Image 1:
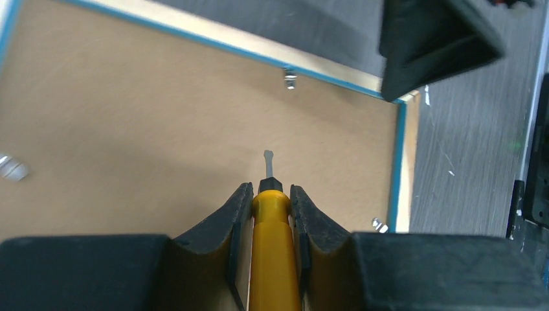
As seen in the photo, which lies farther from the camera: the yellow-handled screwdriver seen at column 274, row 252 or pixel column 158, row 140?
Pixel column 158, row 140 is further.
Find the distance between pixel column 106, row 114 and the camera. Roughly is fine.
Approximately 19 cm.
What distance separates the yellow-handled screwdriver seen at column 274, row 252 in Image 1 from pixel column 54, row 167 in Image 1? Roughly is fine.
I'd say 17 cm.
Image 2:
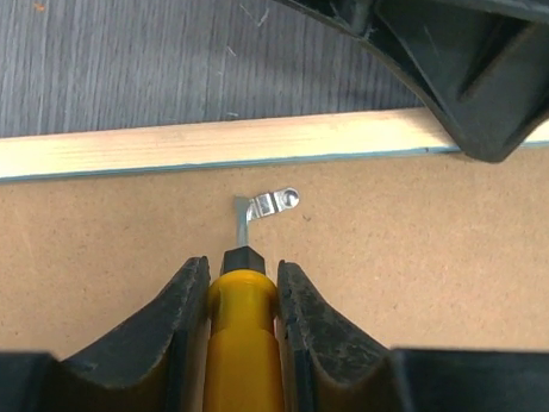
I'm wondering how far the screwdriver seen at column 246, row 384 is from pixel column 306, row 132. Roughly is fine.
That's roughly 11 cm.
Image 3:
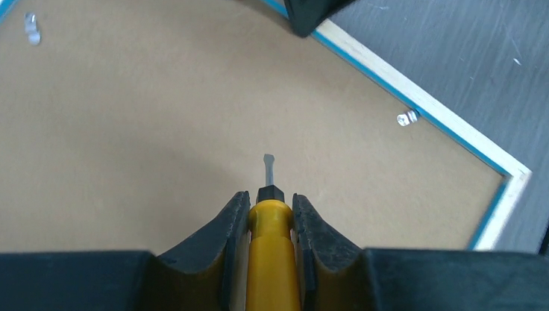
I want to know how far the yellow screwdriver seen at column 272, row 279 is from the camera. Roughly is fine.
Maybe 9 cm.
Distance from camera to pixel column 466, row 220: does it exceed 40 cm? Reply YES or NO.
NO.
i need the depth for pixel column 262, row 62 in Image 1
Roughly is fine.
23 cm or so.
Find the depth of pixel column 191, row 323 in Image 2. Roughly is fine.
Looks like 10 cm.
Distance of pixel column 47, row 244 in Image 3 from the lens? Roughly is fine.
23 cm.
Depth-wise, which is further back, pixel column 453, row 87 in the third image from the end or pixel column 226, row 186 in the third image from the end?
It would be pixel column 453, row 87 in the third image from the end.
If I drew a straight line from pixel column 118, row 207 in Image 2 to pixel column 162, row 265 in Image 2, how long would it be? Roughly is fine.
They're about 3 cm apart.
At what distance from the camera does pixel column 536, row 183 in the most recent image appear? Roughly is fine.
The camera is 31 cm from pixel column 536, row 183 in the most recent image.
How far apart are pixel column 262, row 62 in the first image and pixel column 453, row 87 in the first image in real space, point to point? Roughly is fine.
~23 cm
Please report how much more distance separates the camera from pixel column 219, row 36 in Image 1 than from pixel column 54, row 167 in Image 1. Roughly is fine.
About 3 cm.
